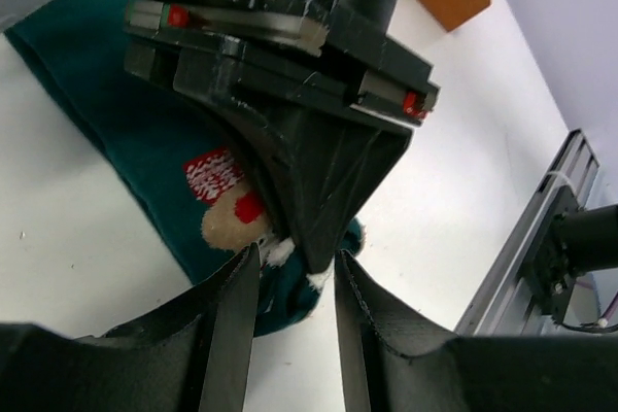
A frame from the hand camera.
Operator: If this photo were mirrored top-to-bottom, would the metal rail at column 513, row 251 appear on the right or left of the teal-green sock at column 107, row 124?
Robot: right
Operator: Suppose the image is mirrored top-to-bottom; is the metal rail at column 513, row 251 then positioned higher in it than the teal-green sock at column 107, row 124?
Robot: yes
Operator: If someone looks at this photo as it is, which side, right or left, should they search for the teal-green sock at column 107, row 124?
Robot: left
Operator: Poking the metal rail at column 513, row 251 so it moves away from the image's vertical centre line: right or left side?
Robot: left
Operator: Moving straight from the camera at a steady speed, which of the teal-green sock at column 107, row 124 or the metal rail at column 513, row 251 would be reached later?
Robot: the metal rail
Operator: Towing the teal-green sock at column 107, row 124 and the metal rail at column 513, row 251 away from the lens together, is the metal rail at column 513, row 251 the trailing one?
Robot: no
